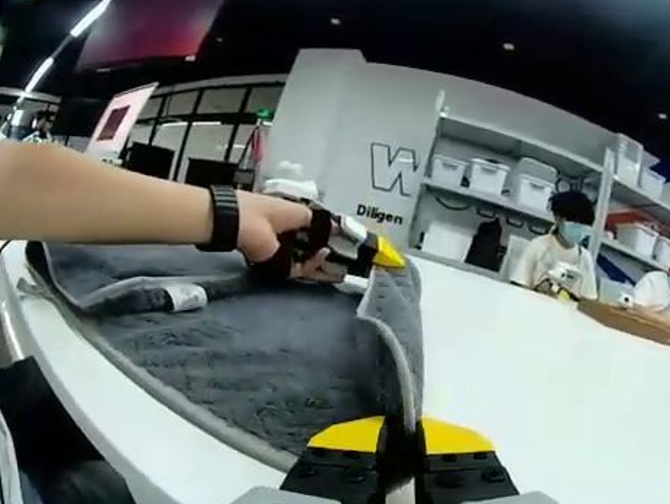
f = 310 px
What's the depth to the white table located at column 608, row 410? 16 centimetres
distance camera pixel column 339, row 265 34 centimetres
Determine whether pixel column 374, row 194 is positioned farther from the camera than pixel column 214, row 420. yes
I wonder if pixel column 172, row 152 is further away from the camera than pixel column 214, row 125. no
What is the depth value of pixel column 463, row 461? 7 centimetres
